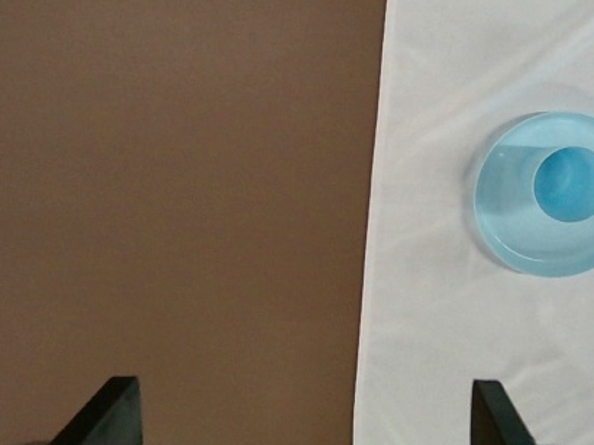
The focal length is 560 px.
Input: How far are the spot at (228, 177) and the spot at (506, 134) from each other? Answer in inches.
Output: 12.2
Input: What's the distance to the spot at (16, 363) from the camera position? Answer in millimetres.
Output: 729
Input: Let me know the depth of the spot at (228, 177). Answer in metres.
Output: 0.640
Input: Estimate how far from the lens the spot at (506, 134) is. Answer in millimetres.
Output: 588
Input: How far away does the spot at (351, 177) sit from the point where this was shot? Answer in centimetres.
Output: 62.4
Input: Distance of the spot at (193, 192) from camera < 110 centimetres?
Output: yep
